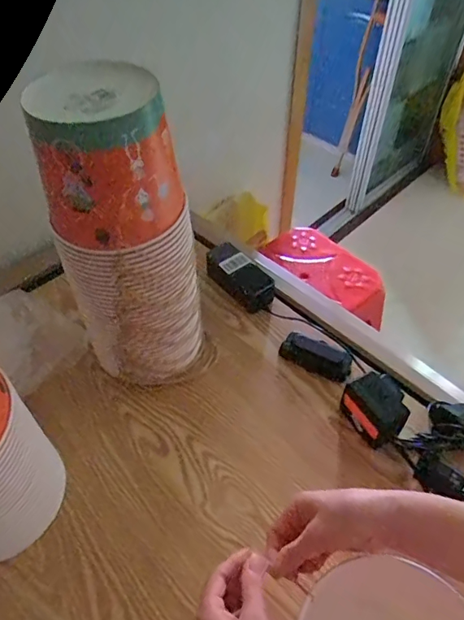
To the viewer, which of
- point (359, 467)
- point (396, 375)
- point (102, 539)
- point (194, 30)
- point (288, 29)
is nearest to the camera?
point (102, 539)

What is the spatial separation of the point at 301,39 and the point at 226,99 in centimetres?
29.8

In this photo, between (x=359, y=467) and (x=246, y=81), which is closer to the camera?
(x=359, y=467)

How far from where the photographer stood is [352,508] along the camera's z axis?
0.407m

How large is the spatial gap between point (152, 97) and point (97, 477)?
17.96 inches

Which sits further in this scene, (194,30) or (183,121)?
(183,121)

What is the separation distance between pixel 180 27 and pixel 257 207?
56.1cm

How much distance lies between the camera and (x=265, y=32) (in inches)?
48.48

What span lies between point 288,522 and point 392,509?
0.306 feet

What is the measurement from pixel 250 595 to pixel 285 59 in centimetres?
127.2

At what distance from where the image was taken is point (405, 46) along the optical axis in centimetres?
172.5

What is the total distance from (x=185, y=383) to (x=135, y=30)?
3.951ft

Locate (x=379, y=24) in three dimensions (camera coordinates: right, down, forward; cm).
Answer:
(60.8, -117.1, 195.0)

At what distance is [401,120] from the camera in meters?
1.986

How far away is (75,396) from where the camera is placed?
67.3 cm

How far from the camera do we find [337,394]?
26.67 inches

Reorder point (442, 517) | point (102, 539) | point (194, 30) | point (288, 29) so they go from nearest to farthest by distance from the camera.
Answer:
point (442, 517) → point (102, 539) → point (288, 29) → point (194, 30)

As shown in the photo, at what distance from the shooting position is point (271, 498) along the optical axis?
1.948ft

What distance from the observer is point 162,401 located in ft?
2.236

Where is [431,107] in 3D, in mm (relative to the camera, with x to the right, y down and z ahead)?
(794, -806, 1886)

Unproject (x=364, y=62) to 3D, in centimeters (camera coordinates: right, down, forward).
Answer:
(59.4, -111.1, 212.6)

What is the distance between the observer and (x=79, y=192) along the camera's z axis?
0.456 metres

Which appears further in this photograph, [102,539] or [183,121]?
[183,121]
